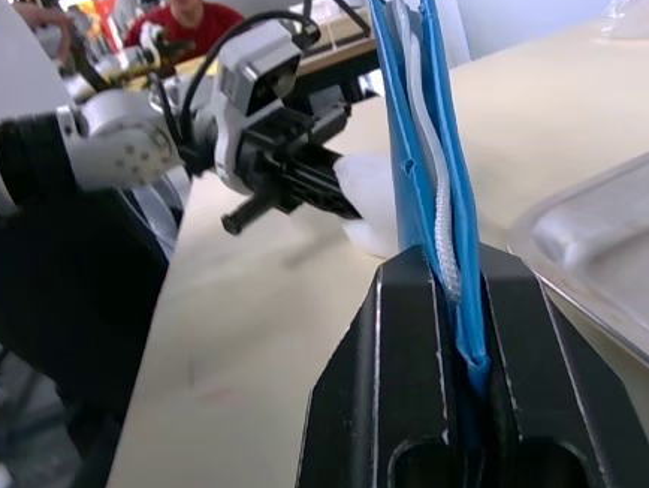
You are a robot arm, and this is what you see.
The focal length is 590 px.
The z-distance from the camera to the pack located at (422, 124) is 0.095 m.
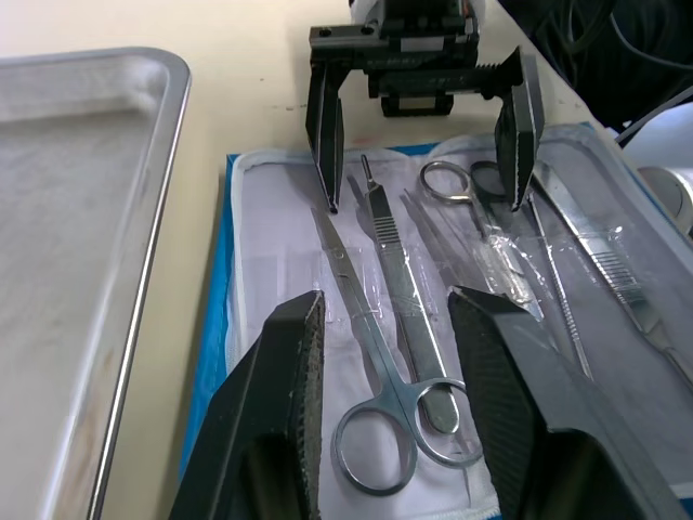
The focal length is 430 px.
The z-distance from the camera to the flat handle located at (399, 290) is 0.157 m.
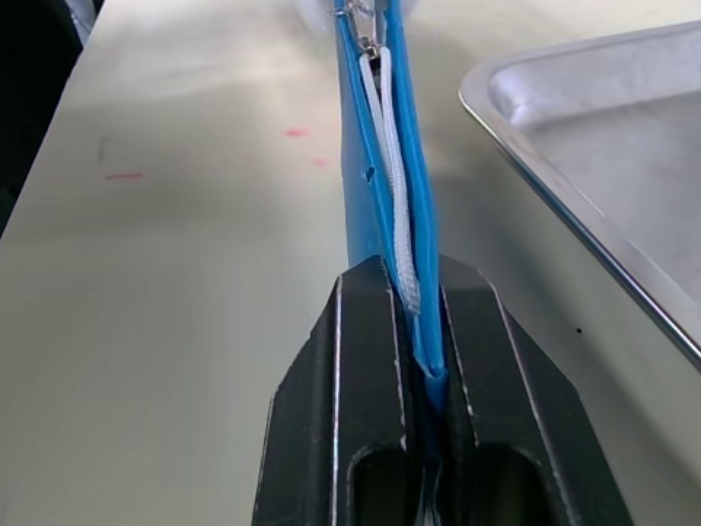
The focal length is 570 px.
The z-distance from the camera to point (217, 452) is 0.151 m.
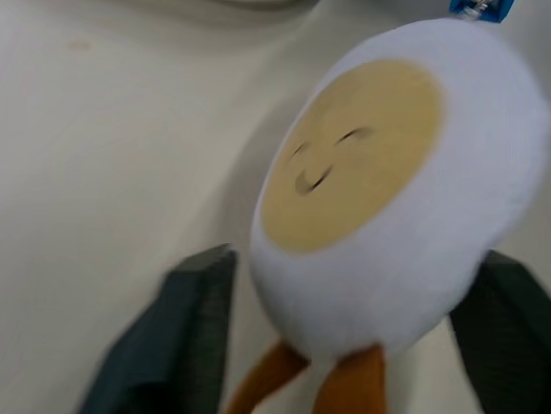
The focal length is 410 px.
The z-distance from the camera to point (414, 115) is 0.090 m.
